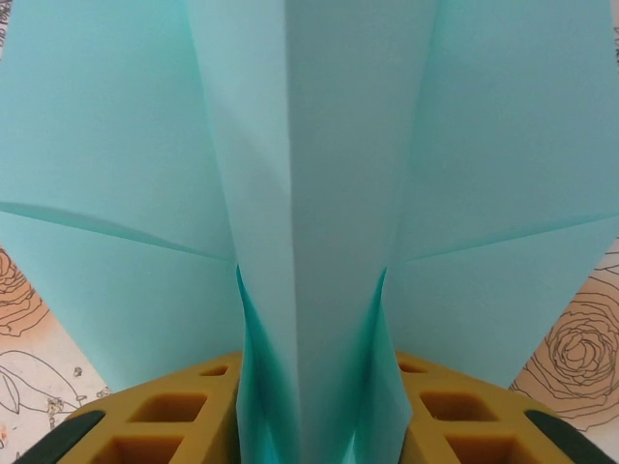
The light-blue paper plane at x=309, y=174 appears at a camera distance of 7.1 centimeters.
Measured from the camera, the spot at pixel x=479, y=178 is 8.6 centimeters away.
The distance between the lens and the spot at pixel x=534, y=145 is 8.5 centimeters.
From where the picture was taken, the spot at pixel x=281, y=275 is about 7.7 centimeters away.
In this image, the depth of the spot at pixel x=525, y=202 is roughly 8.7 centimeters.
